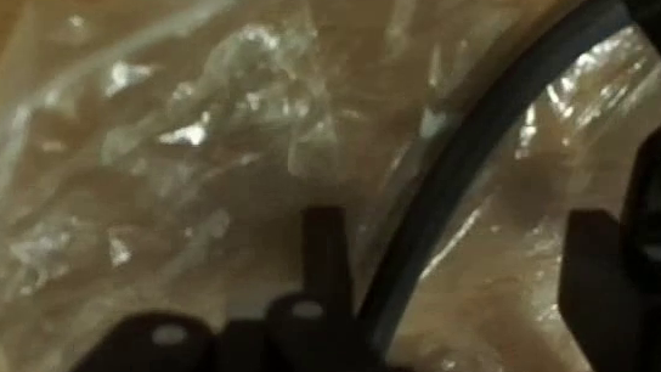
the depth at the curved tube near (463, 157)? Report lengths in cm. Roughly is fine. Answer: approximately 16 centimeters
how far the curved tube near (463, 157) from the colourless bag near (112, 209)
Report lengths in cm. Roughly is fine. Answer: approximately 6 centimeters
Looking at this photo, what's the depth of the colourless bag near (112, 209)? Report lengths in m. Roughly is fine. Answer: approximately 0.16 meters
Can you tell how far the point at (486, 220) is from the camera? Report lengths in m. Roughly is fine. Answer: approximately 0.18 meters
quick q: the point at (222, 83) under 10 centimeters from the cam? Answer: no
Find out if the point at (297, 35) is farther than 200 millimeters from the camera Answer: no
